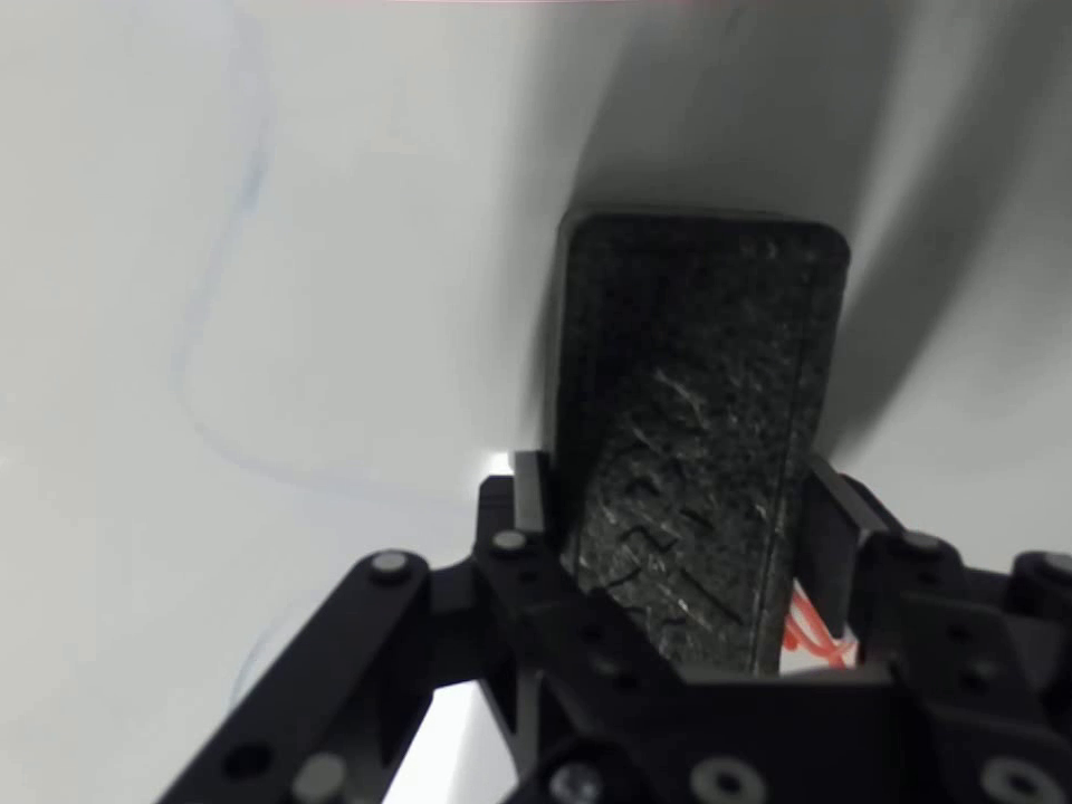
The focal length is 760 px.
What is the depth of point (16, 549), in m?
0.198
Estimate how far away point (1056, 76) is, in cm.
14.5
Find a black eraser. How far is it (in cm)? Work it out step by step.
Position in the image: (698, 336)
Edge pixels: (553, 424), (809, 453)
Size in the image = √((809 - 553)² + (453 - 424)²) = 258 px
Real size ≈ 4.9 cm
Distance = focal length · real size / size in the image = 760 · 4.9 / 258 = 14.4 cm
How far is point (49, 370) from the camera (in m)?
0.182
